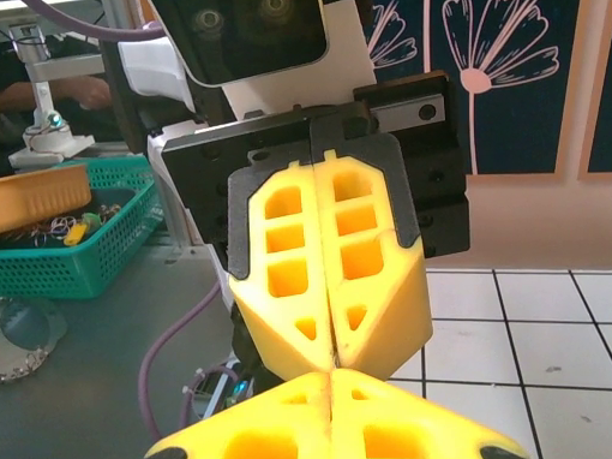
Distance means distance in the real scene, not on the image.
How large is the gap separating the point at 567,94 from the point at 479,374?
375 mm

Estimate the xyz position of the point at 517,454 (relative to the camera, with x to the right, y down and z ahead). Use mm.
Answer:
(28, 29, 61)

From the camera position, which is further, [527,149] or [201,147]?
[527,149]

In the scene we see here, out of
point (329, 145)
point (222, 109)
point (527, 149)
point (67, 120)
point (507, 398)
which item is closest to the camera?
point (329, 145)

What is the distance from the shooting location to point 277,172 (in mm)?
143

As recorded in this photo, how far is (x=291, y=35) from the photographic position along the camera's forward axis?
138 mm

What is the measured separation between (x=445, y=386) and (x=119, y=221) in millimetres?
509

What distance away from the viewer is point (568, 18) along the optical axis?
555 millimetres

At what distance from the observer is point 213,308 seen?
0.66 meters

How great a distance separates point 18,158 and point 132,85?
39.77 inches

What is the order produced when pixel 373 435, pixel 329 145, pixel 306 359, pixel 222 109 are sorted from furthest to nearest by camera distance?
pixel 222 109, pixel 329 145, pixel 306 359, pixel 373 435

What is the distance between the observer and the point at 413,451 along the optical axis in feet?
0.24

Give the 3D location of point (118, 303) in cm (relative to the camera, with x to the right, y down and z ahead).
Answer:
(-27.2, 10.7, 69.4)

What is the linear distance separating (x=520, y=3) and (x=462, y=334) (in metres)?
0.41

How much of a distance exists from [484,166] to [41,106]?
1.16 meters

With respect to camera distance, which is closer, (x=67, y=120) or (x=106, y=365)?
(x=106, y=365)

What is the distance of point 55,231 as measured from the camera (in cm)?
68.0

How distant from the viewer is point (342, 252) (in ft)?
0.40

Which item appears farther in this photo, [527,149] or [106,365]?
[527,149]

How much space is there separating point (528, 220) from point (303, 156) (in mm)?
626

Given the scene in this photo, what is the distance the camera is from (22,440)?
504 mm

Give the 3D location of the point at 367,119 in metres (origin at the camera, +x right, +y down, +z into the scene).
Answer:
(0.020, -0.035, 0.151)

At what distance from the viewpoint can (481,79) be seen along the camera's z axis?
23.98 inches
